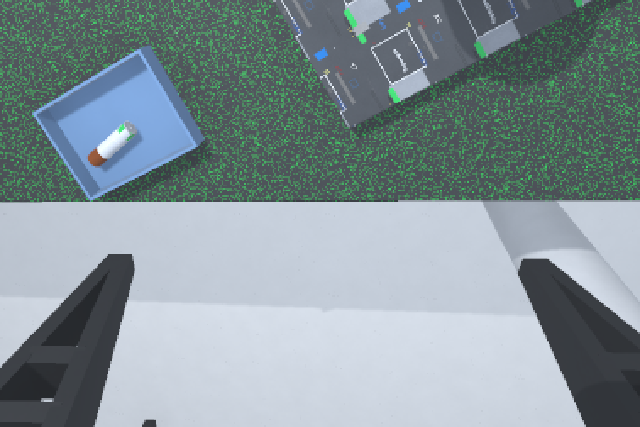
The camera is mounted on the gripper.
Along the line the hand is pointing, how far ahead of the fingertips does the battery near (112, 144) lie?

30.1 centimeters

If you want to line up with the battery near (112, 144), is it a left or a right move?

Left

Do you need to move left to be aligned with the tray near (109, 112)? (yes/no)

Yes

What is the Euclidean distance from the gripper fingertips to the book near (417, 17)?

30.5 centimeters

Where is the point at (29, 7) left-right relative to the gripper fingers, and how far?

Left by 21.5 centimeters

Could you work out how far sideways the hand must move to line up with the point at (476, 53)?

Right by 13.3 centimeters

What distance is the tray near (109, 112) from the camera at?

44.8 centimeters

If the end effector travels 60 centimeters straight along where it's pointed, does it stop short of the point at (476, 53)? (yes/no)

No

